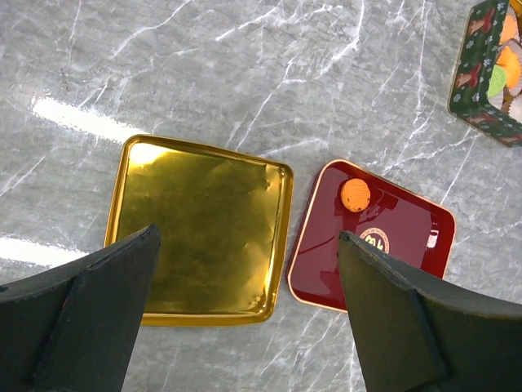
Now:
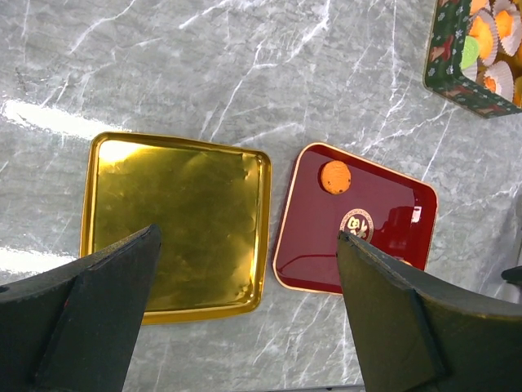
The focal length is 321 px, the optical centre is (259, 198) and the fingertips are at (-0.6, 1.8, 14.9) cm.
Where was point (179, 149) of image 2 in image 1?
[206, 156]
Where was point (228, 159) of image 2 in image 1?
[252, 169]
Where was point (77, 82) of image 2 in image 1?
[116, 86]
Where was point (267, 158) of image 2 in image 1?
[290, 170]
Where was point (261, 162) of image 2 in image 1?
[284, 174]
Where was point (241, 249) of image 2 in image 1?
[257, 259]
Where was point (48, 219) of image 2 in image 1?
[76, 214]
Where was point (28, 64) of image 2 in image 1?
[72, 66]
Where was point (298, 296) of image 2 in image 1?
[310, 310]
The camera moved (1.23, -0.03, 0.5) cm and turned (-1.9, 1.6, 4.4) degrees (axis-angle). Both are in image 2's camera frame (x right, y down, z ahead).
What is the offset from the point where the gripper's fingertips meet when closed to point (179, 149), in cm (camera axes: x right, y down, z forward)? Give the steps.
Match in image 1: (206, 156)
Lens distortion: small
Without the rotation = (206, 156) rotated by (1.9, -1.6, -4.4) degrees = (193, 149)
Parallax in x = 193 − 179 = 14 px
Pixels from centre = 193 − 259 = -66 px
Depth = (focal length × move right − pixels from centre × move ahead) / parallax = (321 × 1.23 − (-66) × 0.5) / 14 = (394.83 − (-33)) / 14 = 427.83 / 14 = 30.6 cm
Right of the camera = (x − centre x) × depth / focal length = (179 − 259) × 30.6 / 321 = -7.6 cm
Down from the camera = (y − centre y) × depth / focal length = (149 − 198) × 30.6 / 321 = -4.7 cm
Offset = (right, down, depth) − fingertips = (-7.6, -4.7, 30.6) − (-0.6, 1.8, 14.9) = (-7.0, -6.5, 15.7) cm
Between the fingers? no
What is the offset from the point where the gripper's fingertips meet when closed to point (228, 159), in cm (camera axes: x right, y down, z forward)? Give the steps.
Match in image 1: (252, 169)
Lens distortion: small
Without the rotation = (252, 169) rotated by (1.9, -1.6, -4.4) degrees = (240, 159)
Parallax in x = 240 − 228 = 12 px
Pixels from centre = 240 − 259 = -19 px
Depth = (focal length × move right − pixels from centre × move ahead) / parallax = (321 × 1.23 − (-19) × 0.5) / 12 = (394.83 − (-9.5)) / 12 = 404.33 / 12 = 33.7 cm
Right of the camera = (x − centre x) × depth / focal length = (228 − 259) × 33.7 / 321 = -3.3 cm
Down from the camera = (y − centre y) × depth / focal length = (159 − 198) × 33.7 / 321 = -4.1 cm
Offset = (right, down, depth) − fingertips = (-3.3, -4.1, 33.7) − (-0.6, 1.8, 14.9) = (-2.7, -5.9, 18.8) cm
Between the fingers? no
